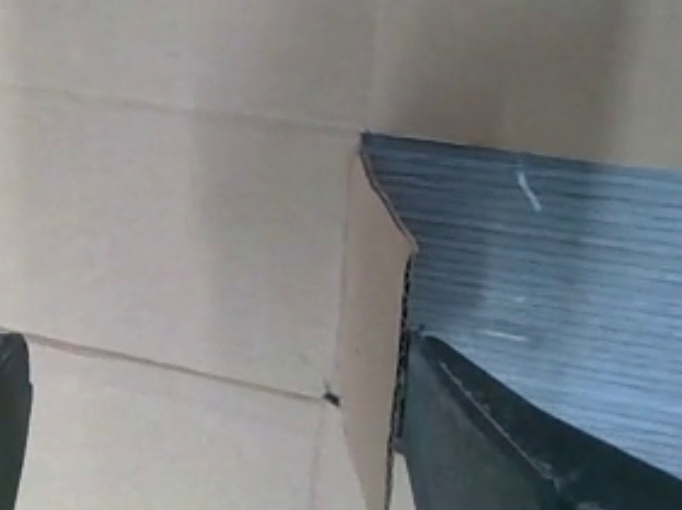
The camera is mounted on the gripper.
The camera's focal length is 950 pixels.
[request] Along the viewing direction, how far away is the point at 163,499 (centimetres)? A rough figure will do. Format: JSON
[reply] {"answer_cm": 23}
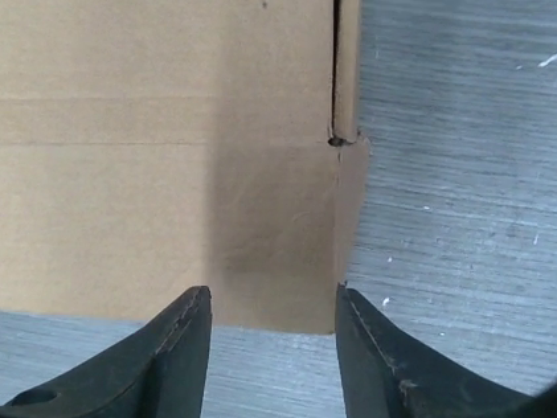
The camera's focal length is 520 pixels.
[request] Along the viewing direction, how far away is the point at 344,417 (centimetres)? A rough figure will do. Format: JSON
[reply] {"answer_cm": 22}
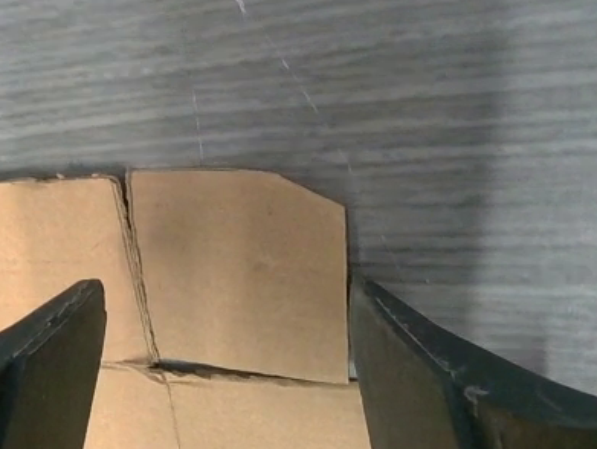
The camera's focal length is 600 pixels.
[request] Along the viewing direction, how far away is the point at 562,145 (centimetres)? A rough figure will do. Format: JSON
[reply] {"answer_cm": 13}
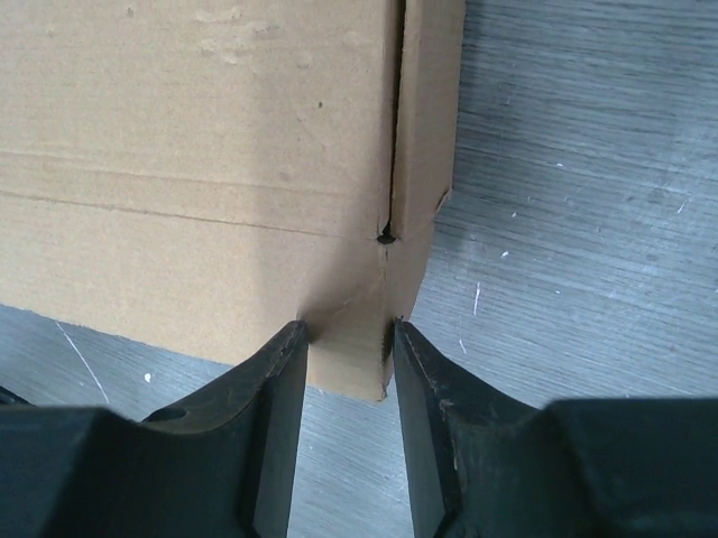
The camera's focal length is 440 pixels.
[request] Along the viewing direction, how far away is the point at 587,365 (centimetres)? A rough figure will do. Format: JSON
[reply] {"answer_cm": 19}
